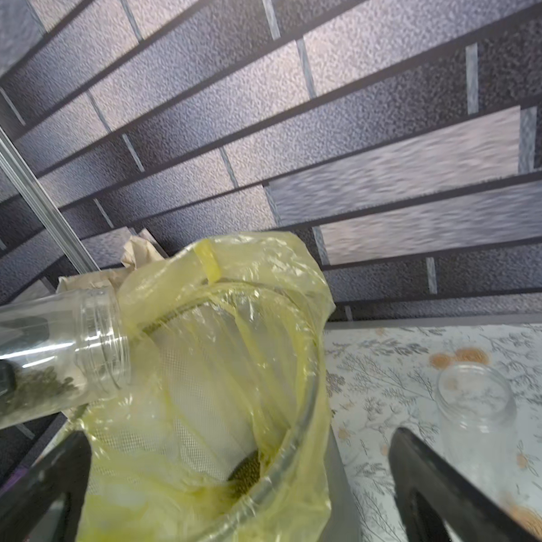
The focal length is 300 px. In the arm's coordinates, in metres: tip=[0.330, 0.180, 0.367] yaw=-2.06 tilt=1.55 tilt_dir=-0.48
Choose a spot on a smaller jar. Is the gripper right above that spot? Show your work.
Smaller jar: at (473, 392)
Spot straight below the gripper: below the image
Offset right in the image ≈ 0.140 m
Offset up in the image ≈ 0.123 m
Image right, in the arm's axes = (cos(yaw), sin(yaw)) = (cos(-2.06), sin(-2.06)) = (-0.470, -0.883)
Image up, in the arm's axes = (-sin(yaw), cos(yaw)) = (0.883, -0.470)
Move = offset right * image right + offset up * image up = 0.140 * (-0.470, -0.883) + 0.123 * (0.883, -0.470) = (0.043, -0.181) m
Target = tip + move = (0.330, 0.180) + (0.043, -0.181) = (0.373, -0.001) m
Length of the move = sqrt(0.043^2 + (-0.181)^2) = 0.186 m
Lined up (within 0.02 m)? 0.186 >= 0.02, so no
